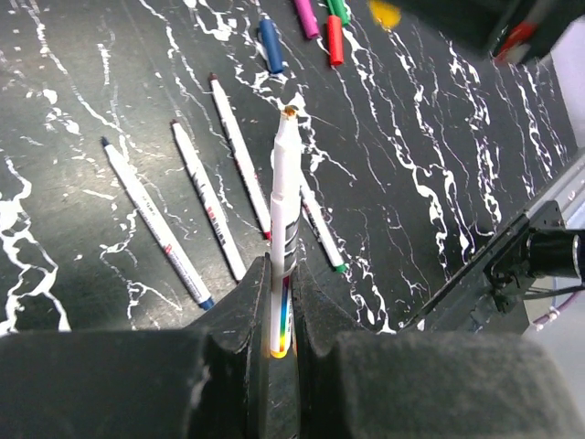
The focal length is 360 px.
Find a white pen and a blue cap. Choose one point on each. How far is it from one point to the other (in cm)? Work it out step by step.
White pen: pixel (139, 196), depth ≈ 23.5 cm
Blue cap: pixel (271, 41), depth ≈ 29.1 cm
Gap in the image plane ≈ 15.5 cm
Depth gap = 29.1 - 23.5 = 5.6 cm
Straight-line distance = √(gap in the image plane² + depth gap²) = √(15.5² + 5.6²) = 16.5 cm
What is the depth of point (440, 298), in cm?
39.2
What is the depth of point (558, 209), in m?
0.524
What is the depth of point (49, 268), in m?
0.215
